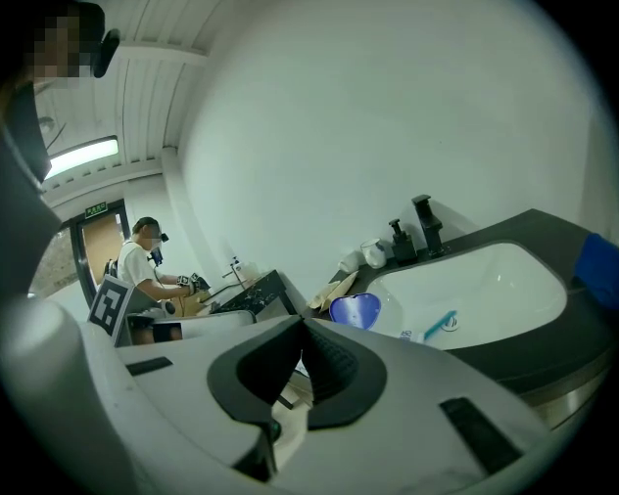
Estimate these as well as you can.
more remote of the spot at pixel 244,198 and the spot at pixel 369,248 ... The spot at pixel 244,198
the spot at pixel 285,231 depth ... 0.767 metres
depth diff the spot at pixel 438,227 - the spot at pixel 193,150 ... -0.799 metres
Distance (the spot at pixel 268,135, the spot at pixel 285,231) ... 0.499 metres
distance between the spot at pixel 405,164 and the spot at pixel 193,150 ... 1.787 metres
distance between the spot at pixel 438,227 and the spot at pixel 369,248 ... 0.227 metres
